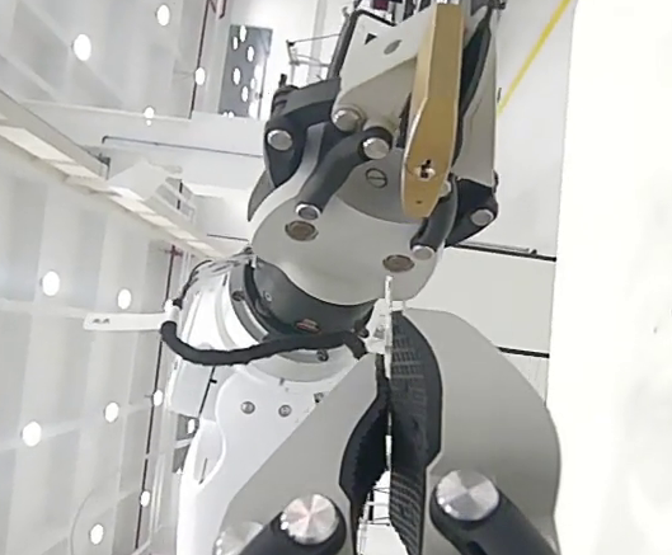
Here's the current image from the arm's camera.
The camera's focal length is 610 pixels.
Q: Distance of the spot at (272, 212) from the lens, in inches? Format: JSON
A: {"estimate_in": 8.7}
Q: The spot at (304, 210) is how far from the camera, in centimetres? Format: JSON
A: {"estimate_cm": 21.4}
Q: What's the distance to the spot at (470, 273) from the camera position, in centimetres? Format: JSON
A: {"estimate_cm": 275.0}
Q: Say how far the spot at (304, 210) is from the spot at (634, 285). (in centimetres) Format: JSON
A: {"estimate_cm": 30.8}
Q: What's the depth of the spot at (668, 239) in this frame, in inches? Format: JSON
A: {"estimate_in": 15.1}
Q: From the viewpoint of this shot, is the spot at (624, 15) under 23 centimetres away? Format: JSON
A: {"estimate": false}
